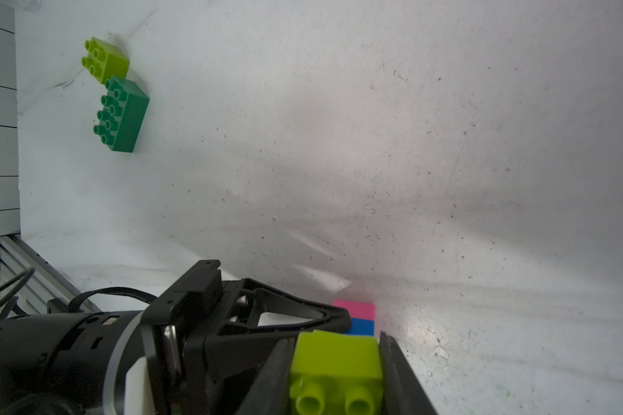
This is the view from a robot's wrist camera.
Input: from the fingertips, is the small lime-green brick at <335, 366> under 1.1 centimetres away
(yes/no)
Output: no
